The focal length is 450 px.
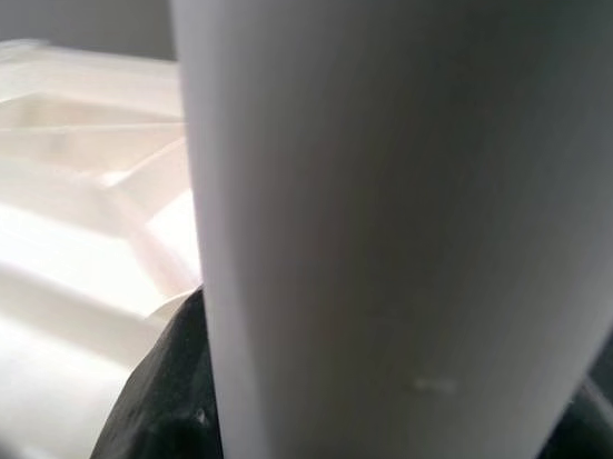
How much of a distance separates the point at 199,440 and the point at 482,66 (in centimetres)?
5.4

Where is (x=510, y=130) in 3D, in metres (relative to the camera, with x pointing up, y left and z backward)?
(0.010, -0.020, -0.045)

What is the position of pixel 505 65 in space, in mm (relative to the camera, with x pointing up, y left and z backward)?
(16, -19, -43)

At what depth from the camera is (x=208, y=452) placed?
2.27 inches

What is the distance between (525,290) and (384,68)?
30mm

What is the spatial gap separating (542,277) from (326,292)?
0.99 inches

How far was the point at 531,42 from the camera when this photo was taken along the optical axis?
0.139ft

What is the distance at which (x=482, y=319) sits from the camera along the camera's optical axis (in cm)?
5.3

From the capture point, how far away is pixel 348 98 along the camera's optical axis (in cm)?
4.6

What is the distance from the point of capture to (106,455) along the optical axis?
0.06 m

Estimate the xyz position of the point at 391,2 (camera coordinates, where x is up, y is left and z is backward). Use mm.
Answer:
(21, -8, -42)

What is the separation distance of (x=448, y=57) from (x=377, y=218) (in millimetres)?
17

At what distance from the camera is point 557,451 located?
2.38 inches

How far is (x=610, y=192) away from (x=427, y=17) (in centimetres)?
2.8

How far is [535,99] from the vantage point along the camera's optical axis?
1.74 inches

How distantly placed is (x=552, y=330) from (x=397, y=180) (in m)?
0.03

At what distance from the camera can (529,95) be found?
1.73 inches

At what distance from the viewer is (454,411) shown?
5.8 centimetres
